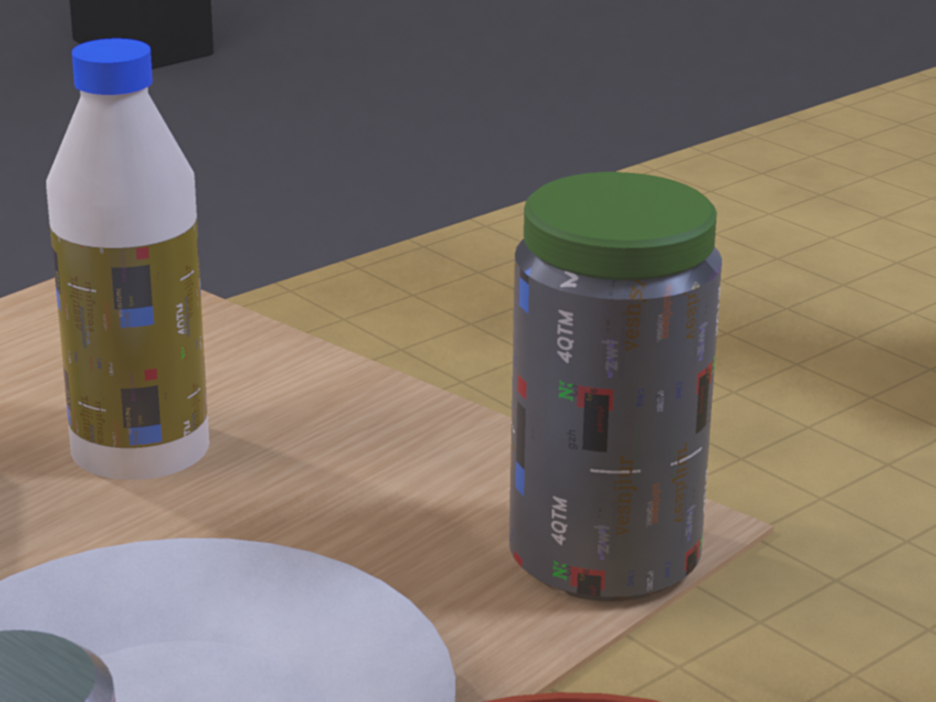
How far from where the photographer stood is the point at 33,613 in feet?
2.33

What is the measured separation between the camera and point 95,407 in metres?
0.81

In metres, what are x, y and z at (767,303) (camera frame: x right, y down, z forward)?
(0.150, -0.024, 0.993)

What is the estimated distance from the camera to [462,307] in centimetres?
98.6

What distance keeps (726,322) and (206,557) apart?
1.109ft

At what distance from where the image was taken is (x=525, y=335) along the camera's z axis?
713mm

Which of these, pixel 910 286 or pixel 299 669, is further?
pixel 910 286

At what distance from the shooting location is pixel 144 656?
704mm

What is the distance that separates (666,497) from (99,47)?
0.28m

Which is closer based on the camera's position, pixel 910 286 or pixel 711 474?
pixel 711 474

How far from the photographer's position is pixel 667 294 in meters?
0.69

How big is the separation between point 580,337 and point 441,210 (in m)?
2.00

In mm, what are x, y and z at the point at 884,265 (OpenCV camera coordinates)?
(217, -45, 1036)

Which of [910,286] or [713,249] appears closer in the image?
[713,249]

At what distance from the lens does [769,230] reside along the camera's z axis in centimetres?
107.7

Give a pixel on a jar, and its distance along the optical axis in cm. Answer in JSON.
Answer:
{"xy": [612, 383], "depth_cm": 69.9}

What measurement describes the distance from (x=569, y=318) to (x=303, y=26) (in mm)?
2807

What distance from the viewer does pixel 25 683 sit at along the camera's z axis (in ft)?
1.54
